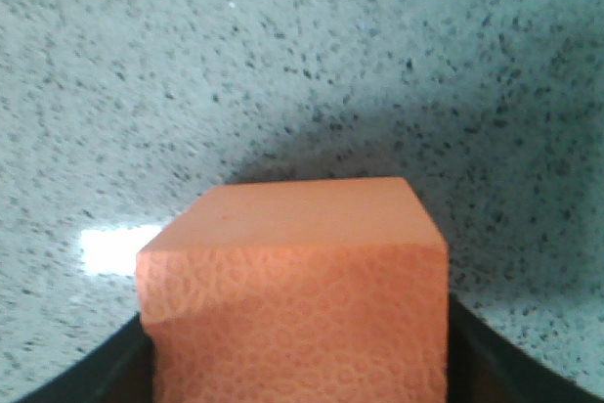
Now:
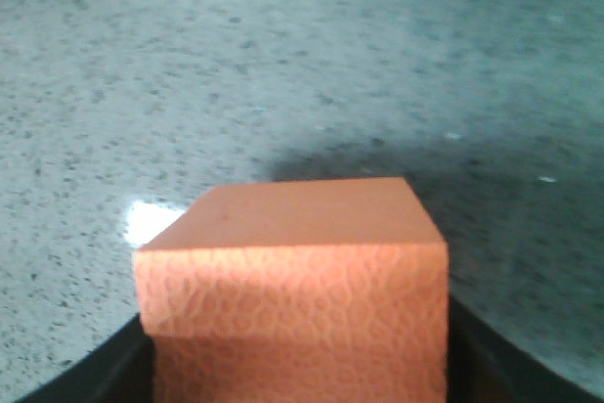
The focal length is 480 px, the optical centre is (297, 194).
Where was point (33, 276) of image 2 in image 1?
out of view
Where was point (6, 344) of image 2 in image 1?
out of view
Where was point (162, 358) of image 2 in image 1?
on the gripper
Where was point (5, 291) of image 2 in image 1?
out of view
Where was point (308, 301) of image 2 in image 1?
moved
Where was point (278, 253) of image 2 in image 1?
moved
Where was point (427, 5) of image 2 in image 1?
out of view
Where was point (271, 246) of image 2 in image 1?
moved
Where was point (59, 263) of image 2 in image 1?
out of view
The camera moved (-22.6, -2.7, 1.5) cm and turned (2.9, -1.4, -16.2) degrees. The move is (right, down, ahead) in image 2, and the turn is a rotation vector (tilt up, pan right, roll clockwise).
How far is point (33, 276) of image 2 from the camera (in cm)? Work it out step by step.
Match in image 1: out of view, so can't triangulate
Depth: about 19.6 cm
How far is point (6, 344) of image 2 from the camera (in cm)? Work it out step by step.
Match in image 1: out of view, so can't triangulate
Depth: about 20.1 cm
